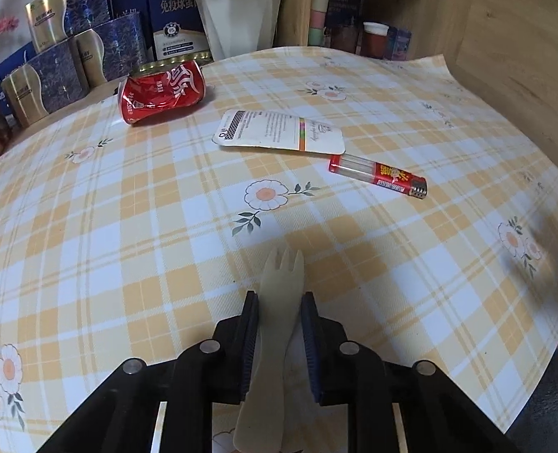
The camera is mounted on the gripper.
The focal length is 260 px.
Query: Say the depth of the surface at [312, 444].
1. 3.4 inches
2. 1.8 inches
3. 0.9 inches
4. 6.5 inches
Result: 1. 3.4 inches
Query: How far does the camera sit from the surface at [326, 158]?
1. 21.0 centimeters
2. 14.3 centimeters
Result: 1. 21.0 centimeters
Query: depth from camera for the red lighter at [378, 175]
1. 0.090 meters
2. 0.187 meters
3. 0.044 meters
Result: 2. 0.187 meters
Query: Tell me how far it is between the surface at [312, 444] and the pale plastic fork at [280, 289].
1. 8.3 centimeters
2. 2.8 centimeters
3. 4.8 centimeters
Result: 1. 8.3 centimeters
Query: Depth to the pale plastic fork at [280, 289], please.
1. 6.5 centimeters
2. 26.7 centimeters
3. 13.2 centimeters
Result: 3. 13.2 centimeters
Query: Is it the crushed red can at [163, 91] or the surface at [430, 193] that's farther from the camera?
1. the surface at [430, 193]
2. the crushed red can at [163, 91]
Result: 2. the crushed red can at [163, 91]
